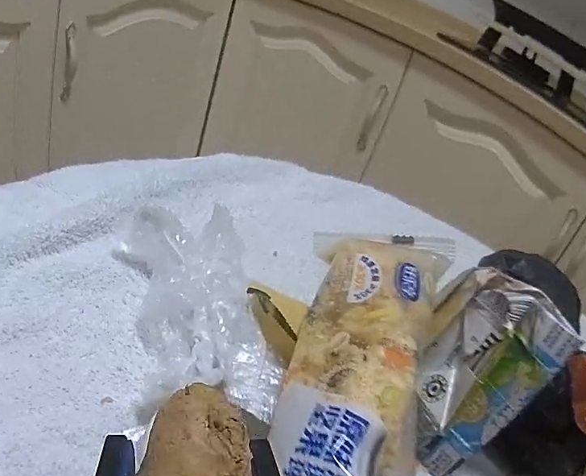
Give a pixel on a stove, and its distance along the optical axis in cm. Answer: 553,55, 82.7 centimetres
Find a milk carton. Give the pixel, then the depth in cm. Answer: 489,377, 18.2 centimetres
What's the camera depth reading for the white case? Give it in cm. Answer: I don't see any white case in this image.
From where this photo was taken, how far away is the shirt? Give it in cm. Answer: The camera can't see the shirt from here.
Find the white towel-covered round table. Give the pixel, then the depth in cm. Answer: 22,377, 17.3 centimetres
